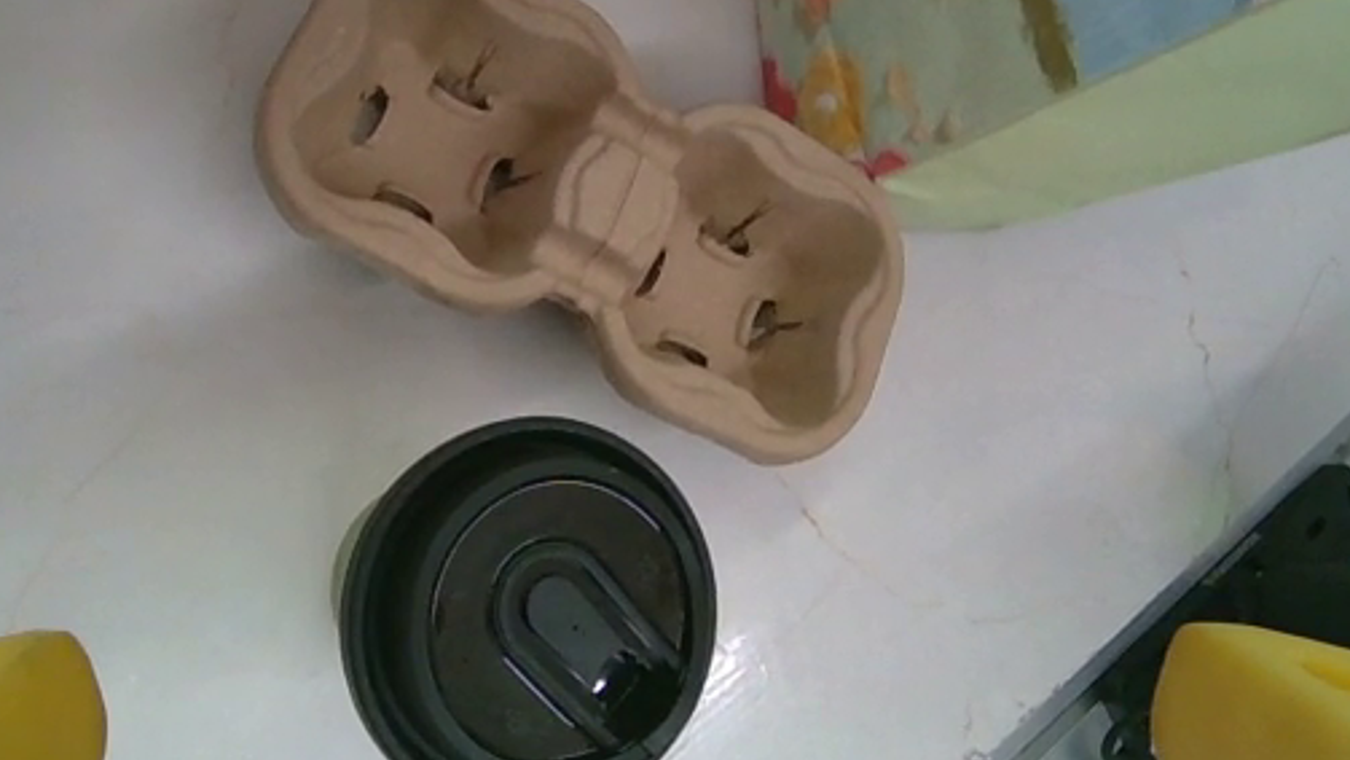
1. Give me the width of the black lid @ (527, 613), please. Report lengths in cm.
8.8 cm
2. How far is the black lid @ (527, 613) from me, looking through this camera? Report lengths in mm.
226 mm
